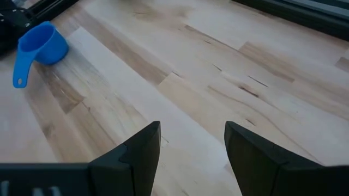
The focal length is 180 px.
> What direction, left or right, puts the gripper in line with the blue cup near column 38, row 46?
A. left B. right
A.
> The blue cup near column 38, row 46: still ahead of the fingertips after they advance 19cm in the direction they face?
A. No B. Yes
B.
